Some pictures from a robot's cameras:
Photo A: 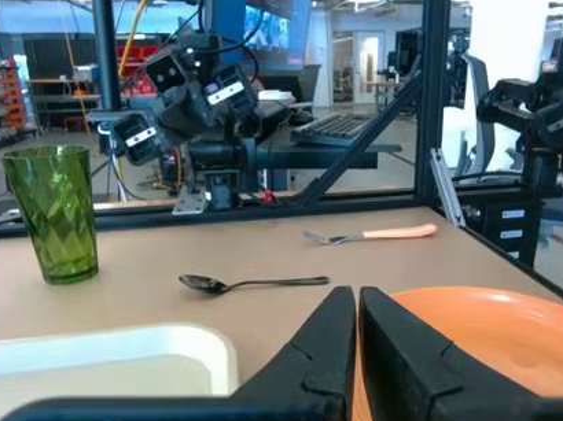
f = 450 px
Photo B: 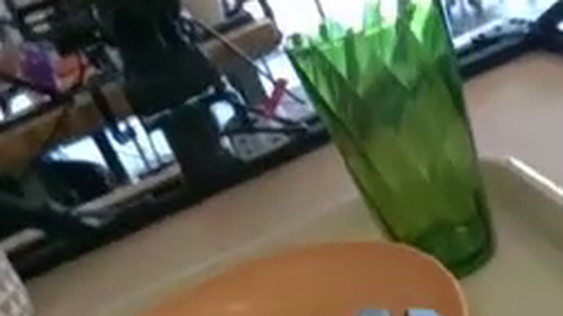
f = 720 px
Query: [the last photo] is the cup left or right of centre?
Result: right
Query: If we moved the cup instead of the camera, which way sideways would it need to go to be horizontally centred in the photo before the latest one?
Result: right
